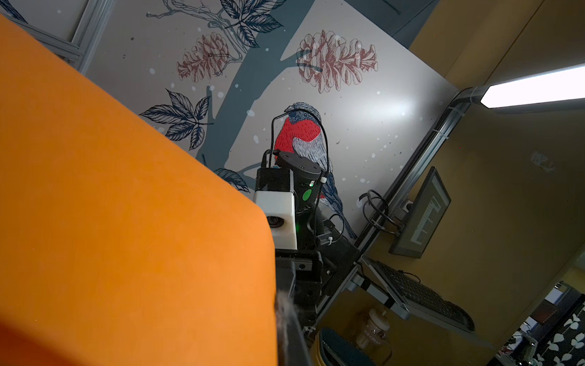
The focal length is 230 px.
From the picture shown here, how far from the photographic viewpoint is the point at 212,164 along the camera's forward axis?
2.409ft

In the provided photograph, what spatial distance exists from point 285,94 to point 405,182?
0.444 meters

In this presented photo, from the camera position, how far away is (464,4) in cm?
104.3

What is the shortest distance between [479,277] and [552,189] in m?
0.369

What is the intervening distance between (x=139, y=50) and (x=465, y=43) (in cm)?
106.5

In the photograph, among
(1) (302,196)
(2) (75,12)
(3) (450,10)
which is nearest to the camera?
(1) (302,196)

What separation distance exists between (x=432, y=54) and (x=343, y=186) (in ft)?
2.427

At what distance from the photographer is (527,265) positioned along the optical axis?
3.031ft

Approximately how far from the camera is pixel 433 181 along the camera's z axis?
24.67 inches

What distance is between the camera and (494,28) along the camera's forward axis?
0.803 meters

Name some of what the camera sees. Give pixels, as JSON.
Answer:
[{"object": "paper", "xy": [86, 225]}]

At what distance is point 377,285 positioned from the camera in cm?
81.8

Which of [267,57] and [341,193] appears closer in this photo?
[267,57]

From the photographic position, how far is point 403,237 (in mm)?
626

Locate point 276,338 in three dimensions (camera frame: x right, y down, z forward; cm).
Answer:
(-0.5, 4.6, 7.6)

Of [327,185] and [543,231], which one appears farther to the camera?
[543,231]

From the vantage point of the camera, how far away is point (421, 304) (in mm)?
655

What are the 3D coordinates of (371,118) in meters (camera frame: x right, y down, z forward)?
(0.239, -0.187, 0.739)
